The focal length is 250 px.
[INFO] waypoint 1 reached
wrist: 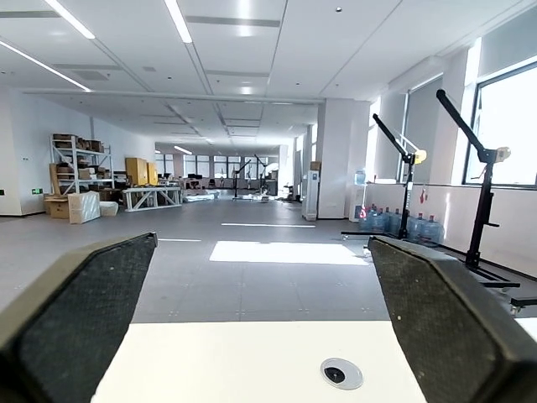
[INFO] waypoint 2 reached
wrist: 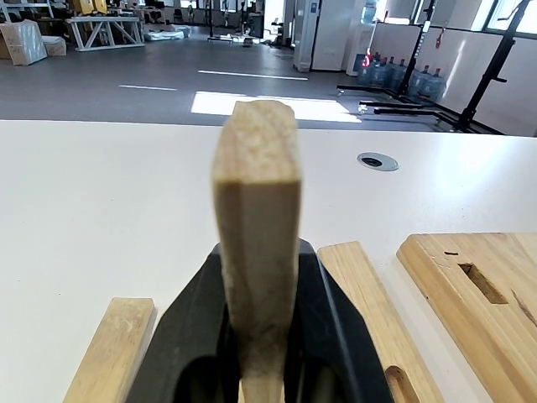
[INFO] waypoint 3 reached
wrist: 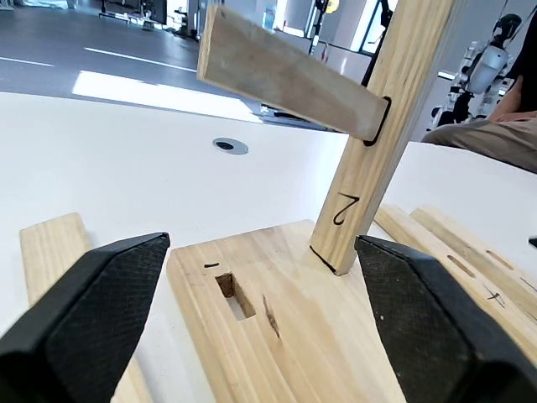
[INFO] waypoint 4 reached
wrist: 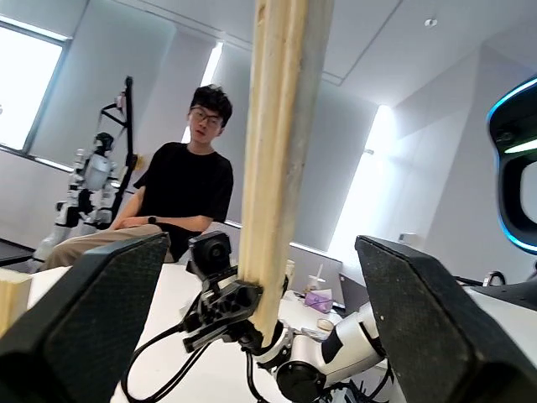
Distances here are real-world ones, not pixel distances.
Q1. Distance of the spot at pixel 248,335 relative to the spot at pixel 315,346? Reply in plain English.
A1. Roughly 15.9 centimeters in a straight line.

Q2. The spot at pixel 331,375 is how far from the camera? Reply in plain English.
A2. Depth: 34.0 centimeters.

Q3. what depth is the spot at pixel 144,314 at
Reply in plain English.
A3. Roughly 8.2 centimeters from the viewpoint.

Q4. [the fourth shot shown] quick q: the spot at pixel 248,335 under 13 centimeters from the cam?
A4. no

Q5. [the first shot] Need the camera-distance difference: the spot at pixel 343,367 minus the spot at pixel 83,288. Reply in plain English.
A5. Close to 31.6 centimeters.

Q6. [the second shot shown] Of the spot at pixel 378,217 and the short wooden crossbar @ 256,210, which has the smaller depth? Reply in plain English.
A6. The short wooden crossbar @ 256,210 is closer to the camera.

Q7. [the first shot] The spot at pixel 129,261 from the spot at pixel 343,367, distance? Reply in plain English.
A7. Straight line: 39.2 centimeters.

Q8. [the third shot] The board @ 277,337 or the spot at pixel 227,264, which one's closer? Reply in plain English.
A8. Going with the board @ 277,337.

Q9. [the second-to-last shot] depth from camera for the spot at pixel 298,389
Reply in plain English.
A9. Somewhere near 12.6 centimeters.

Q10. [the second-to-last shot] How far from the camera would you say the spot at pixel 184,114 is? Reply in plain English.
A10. Estimated at 46.9 centimeters.

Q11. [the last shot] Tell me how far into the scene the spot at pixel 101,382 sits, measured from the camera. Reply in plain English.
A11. 6.0 centimeters from the camera.

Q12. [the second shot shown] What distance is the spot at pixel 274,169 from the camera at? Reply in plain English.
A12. 4.5 centimeters.

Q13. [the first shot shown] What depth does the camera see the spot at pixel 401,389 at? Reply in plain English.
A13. Estimated at 33.8 centimeters.

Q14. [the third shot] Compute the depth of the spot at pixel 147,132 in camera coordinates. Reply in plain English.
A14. Close to 37.3 centimeters.

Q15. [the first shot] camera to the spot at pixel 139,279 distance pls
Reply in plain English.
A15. Maybe 8.6 centimeters.

